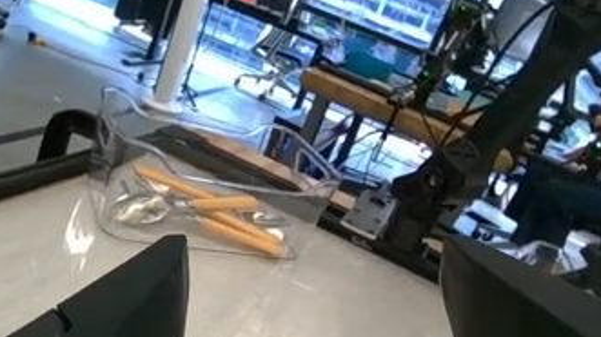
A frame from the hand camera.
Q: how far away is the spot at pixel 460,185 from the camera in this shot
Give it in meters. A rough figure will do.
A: Roughly 0.72 meters
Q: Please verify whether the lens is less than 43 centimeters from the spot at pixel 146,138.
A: No
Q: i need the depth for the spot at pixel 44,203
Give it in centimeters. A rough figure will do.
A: Roughly 57 centimeters
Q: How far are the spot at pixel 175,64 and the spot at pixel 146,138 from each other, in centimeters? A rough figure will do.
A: Roughly 282 centimeters
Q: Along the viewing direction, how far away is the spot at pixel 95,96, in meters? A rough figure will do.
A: Roughly 3.46 meters
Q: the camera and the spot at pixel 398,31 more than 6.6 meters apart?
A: No
